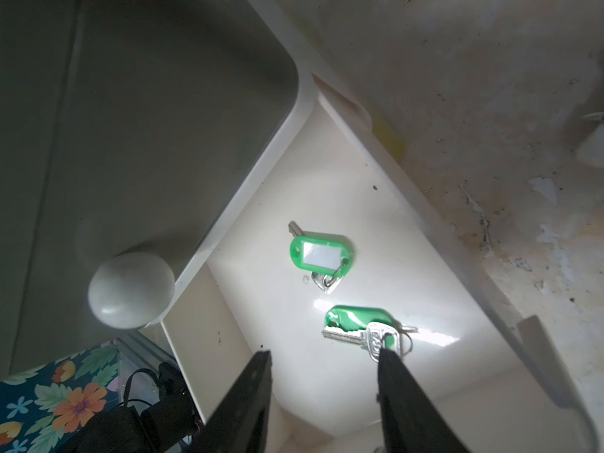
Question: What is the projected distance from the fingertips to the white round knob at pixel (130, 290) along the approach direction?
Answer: About 1.0 centimetres.

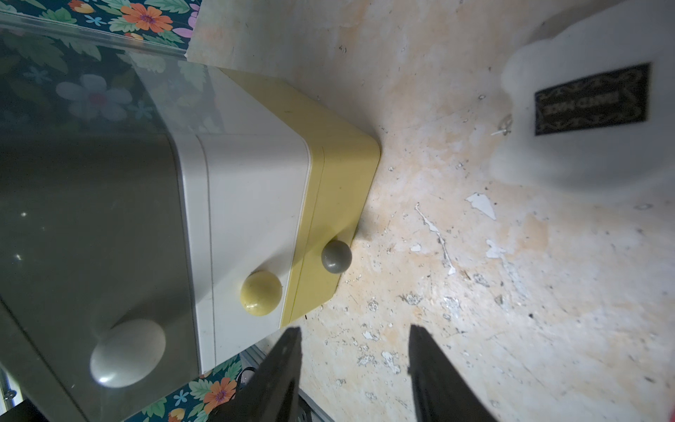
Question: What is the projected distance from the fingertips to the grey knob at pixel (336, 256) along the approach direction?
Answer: About 10.7 centimetres.

